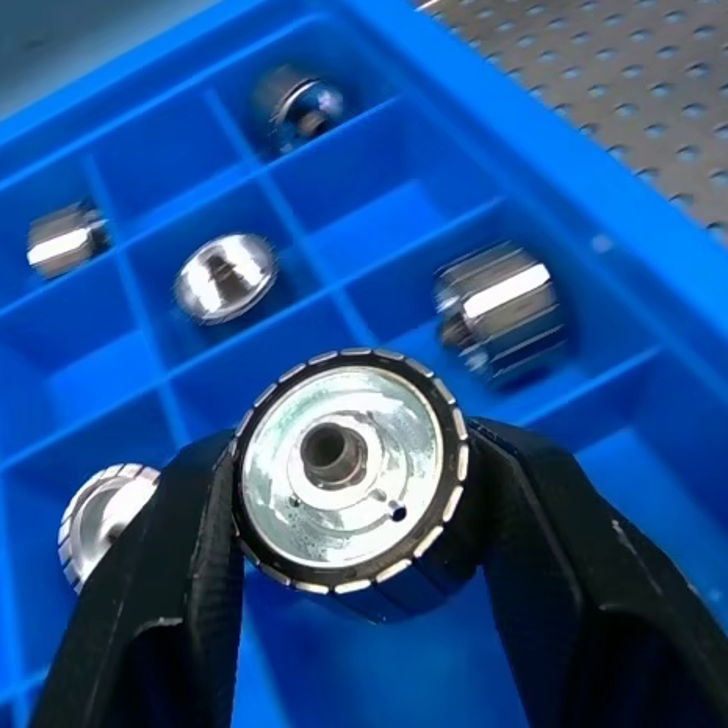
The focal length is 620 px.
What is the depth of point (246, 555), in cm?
9.3
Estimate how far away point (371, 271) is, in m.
0.16
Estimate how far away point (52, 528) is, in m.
0.17
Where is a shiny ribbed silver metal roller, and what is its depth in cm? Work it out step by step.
Pixel: (357, 503)
Opposite edges: (351, 349), (363, 614)
Apparent size = √((363 - 351)² + (614 - 349)²) = 265 px
True size ≈ 4.2 cm
Depth = focal length × true size / apparent size = 620 × 4.2 / 265 = 9.8 cm
